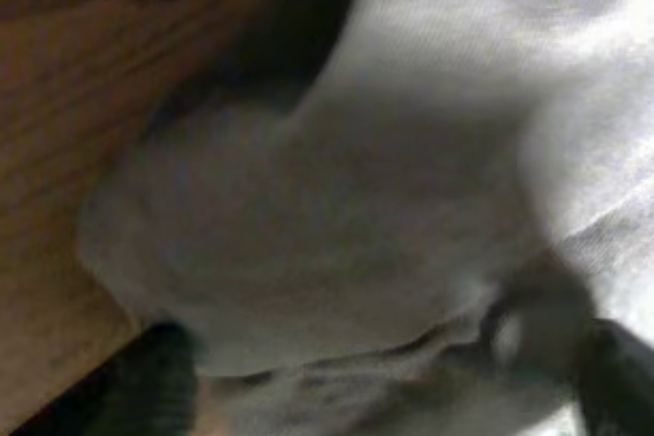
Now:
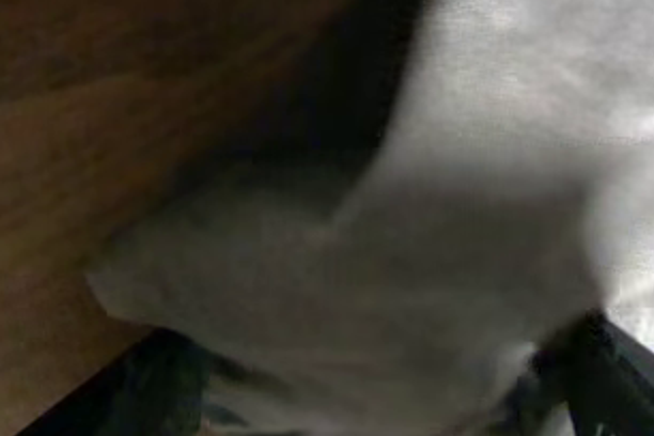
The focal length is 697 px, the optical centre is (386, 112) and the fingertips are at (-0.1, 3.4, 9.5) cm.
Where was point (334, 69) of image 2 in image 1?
out of view
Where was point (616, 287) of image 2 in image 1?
[573, 204]
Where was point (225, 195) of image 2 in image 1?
[207, 113]
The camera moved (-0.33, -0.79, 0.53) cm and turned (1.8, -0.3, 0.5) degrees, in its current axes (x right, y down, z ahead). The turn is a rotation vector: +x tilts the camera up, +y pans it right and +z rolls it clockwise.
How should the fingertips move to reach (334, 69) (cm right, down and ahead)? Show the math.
Same point in image 1: out of view, so can't triangulate
Estimated depth: about 10.2 cm
Right of the camera = (x - centre x) * depth / focal length = (334 - 386) * 10.2 / 697 = -0.8 cm
Down from the camera = (y - centre y) * depth / focal length = (69 - 112) * 10.2 / 697 = -0.6 cm
Offset = (right, down, depth) - fingertips = (-0.8, -0.6, 10.2) - (-0.1, 3.4, 9.5) = (-0.7, -4.0, 0.7) cm
Would the fingertips close on that exact spot? no
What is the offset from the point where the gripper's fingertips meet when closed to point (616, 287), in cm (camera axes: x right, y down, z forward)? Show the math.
Same point in image 1: (573, 204)
Lens distortion: small
With the camera's turn undone = (573, 204) rotated by (-1.8, 0.3, -0.5) degrees = (579, 225)
Parallax in y = 225 - 287 = -62 px
Pixels from centre = 225 - 112 = 113 px
Depth = (focal length * move down - pixels from centre * move ahead) / parallax = (697 * (-0.79) - 113 * 0.53) / (-62) = (-550.63 - 59.89) / (-62) = -610.52 / (-62) = 9.8 cm
Right of the camera = (x - centre x) * depth / focal length = (616 - 386) * 9.8 / 697 = 3.2 cm
Down from the camera = (y - centre y) * depth / focal length = (287 - 112) * 9.8 / 697 = 2.5 cm
Offset = (right, down, depth) - fingertips = (3.2, 2.5, 9.8) - (-0.1, 3.4, 9.5) = (3.3, -0.9, 0.3) cm
Would the fingertips close on that exact spot? maybe
